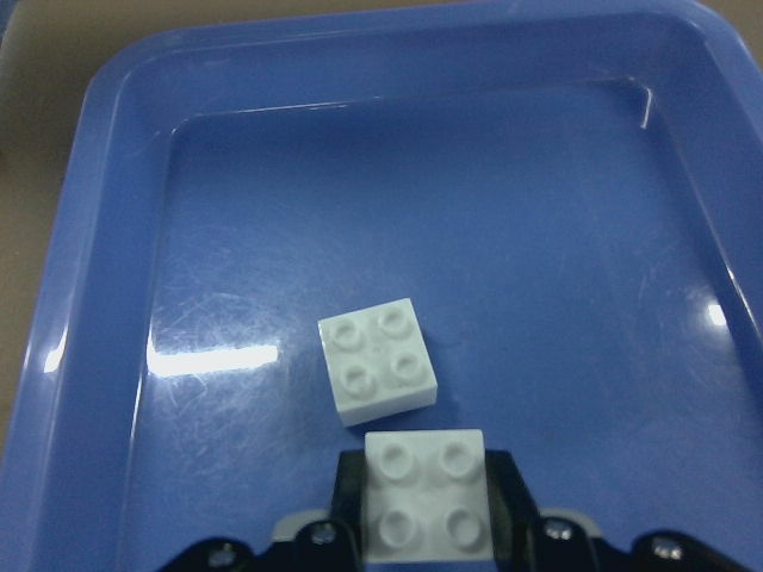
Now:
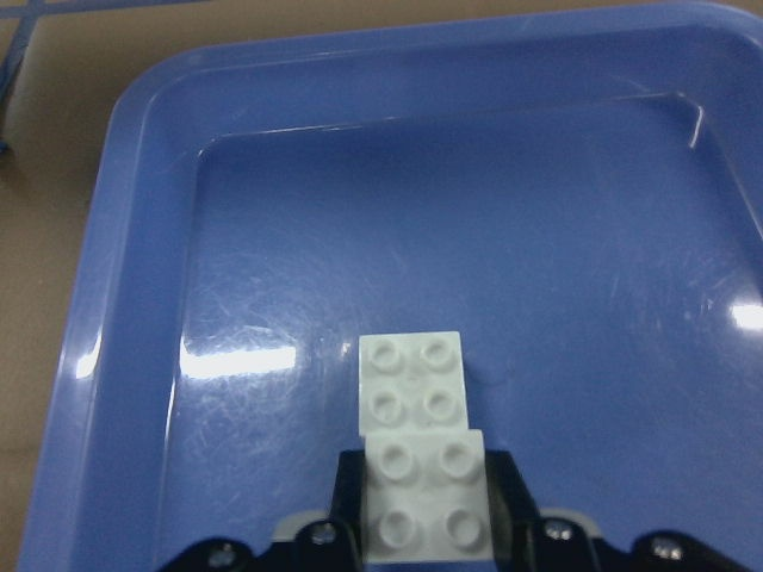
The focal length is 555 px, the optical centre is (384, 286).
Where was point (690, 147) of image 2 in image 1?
[642, 127]
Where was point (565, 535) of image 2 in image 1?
on the gripper
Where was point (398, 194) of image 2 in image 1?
[366, 172]
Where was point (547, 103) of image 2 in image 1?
[510, 85]
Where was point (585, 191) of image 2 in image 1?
[544, 169]
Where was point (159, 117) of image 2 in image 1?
[132, 96]
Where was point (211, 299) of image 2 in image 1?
[184, 272]
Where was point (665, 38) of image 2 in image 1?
[621, 24]
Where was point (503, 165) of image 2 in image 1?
[467, 144]
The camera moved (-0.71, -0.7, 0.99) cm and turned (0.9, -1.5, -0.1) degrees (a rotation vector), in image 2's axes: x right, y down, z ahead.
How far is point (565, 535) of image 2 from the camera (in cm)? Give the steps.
In image 1: it moves with the camera, so can't triangulate
Depth by eye: about 11.0 cm
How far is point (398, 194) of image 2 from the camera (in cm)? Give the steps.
In image 1: (366, 172)
Lens distortion: small
Without the rotation = (366, 172) rotated by (-0.9, 1.5, 0.1) degrees = (381, 181)
Disparity in x = 381 - 398 = -17 px
Pixels from centre = 381 - 384 = -3 px
Depth = (focal length * move right - pixels from centre * move ahead) / disparity = (555 * (-0.71) - (-3) * 0.99) / (-17) = (-394.05 - (-2.97)) / (-17) = -391.08 / (-17) = 23.0 cm
